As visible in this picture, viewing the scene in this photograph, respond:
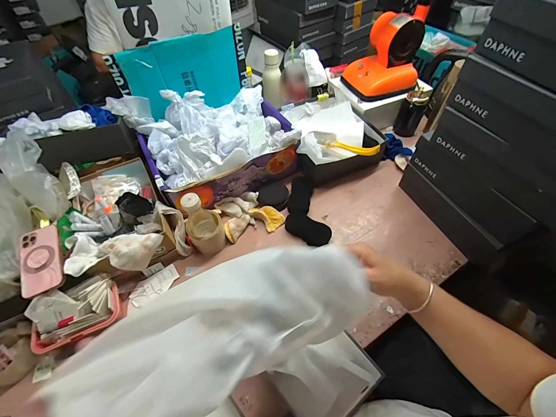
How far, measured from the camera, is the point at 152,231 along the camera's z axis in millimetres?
600

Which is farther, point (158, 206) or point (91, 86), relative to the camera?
point (91, 86)

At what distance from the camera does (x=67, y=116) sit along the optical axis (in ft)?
2.12

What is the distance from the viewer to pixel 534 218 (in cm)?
48.5

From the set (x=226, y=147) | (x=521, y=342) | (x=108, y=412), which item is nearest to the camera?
(x=108, y=412)

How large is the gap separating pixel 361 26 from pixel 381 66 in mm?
330

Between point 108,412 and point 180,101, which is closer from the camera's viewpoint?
point 108,412

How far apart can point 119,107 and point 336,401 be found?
0.84 meters

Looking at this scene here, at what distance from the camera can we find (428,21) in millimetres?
1147

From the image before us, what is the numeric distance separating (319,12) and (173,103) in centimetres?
64.2

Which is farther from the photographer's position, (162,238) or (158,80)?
(158,80)

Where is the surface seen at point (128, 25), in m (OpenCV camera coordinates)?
(-0.342, -0.418, 0.584)

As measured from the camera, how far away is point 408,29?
745mm

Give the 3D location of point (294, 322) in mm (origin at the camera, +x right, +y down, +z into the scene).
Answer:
(18, 122, 273)

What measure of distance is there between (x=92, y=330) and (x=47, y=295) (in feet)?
0.37

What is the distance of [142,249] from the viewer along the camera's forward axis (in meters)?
0.56

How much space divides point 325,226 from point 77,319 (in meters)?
0.58

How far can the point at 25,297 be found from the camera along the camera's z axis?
0.49m

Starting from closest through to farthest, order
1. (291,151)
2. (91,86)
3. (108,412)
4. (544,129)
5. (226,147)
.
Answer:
(108,412) < (544,129) < (226,147) < (291,151) < (91,86)

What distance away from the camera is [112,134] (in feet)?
2.27

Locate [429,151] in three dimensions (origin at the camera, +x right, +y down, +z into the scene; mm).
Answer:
(369, -138, 622)

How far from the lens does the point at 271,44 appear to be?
1084 millimetres

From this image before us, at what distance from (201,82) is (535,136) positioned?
755 mm
